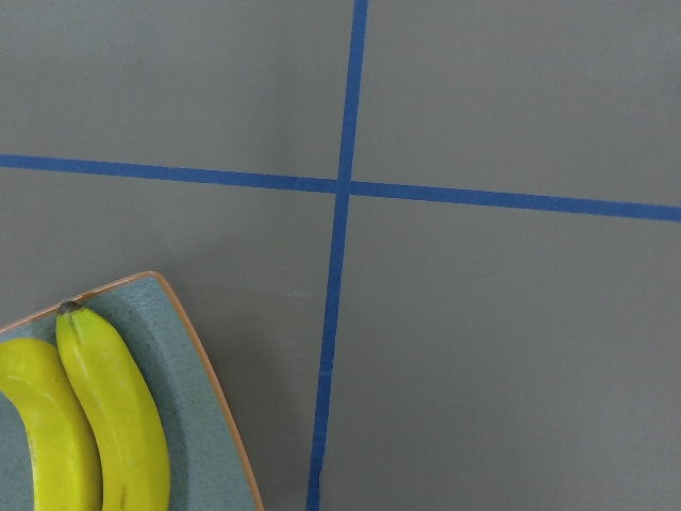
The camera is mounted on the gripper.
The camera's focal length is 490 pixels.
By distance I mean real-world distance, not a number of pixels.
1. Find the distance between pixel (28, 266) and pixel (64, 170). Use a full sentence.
As the crow flies, pixel (28, 266) to pixel (64, 170) is 8.3 cm.
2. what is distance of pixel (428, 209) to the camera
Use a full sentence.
The camera sees pixel (428, 209) at a depth of 35.7 cm.
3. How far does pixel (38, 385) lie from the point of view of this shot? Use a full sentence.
The camera is separated from pixel (38, 385) by 31.4 cm.
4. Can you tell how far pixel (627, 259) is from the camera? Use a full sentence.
Looking through the camera, pixel (627, 259) is about 34.2 cm away.
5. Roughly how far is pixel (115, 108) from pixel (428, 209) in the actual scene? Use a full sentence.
Between pixel (115, 108) and pixel (428, 209), the distance is 25.3 cm.
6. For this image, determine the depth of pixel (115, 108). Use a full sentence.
The distance between the lens and pixel (115, 108) is 38.3 cm.
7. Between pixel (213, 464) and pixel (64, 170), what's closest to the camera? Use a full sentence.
Measured from the camera, the closer of pixel (213, 464) and pixel (64, 170) is pixel (213, 464).
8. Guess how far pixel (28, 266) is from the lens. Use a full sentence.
The camera is separated from pixel (28, 266) by 39.5 cm.
